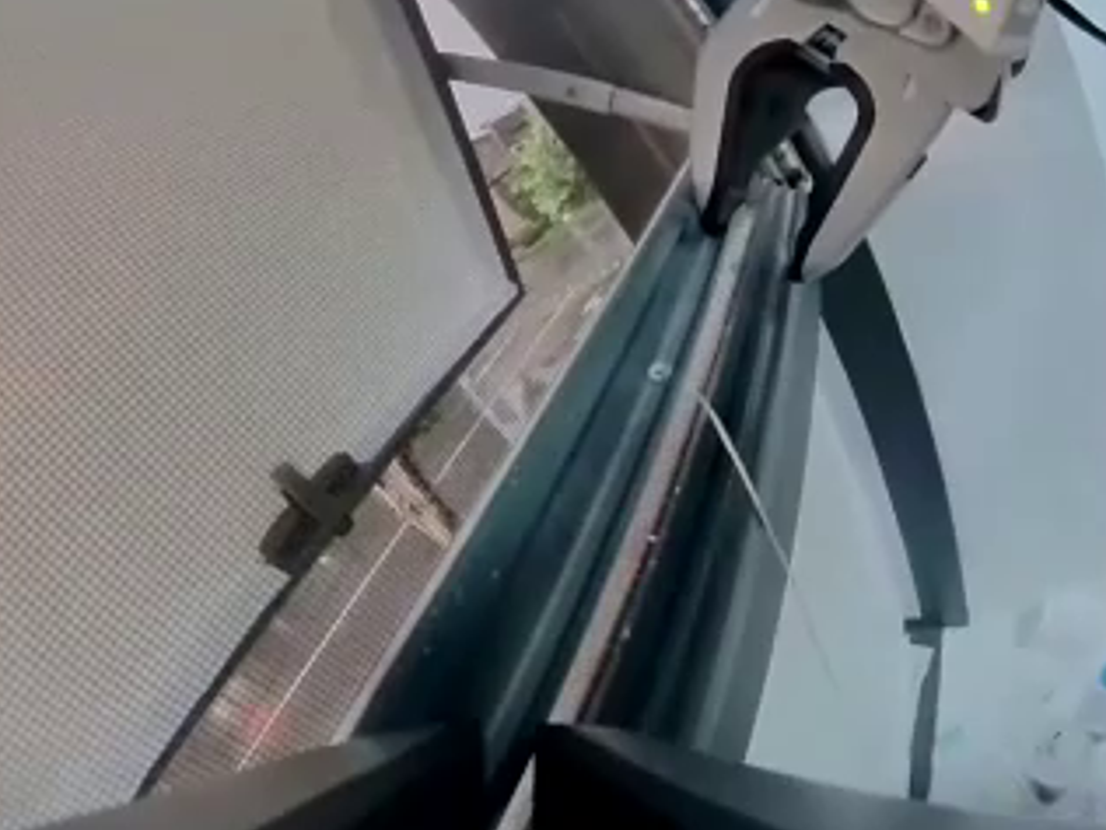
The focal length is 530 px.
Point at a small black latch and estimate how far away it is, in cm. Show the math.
Position in the image: (316, 506)
Opposite edges: (279, 565), (333, 455)
Size in pixels = sqrt((333 - 279)^2 + (565 - 455)^2) = 123 px
Actual size: about 11.2 cm
Depth = focal length * actual size / size in pixels = 530 * 11.2 / 123 = 48.3 cm
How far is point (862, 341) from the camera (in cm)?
54.9
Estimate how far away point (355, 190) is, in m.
0.473
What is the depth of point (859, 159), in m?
0.166
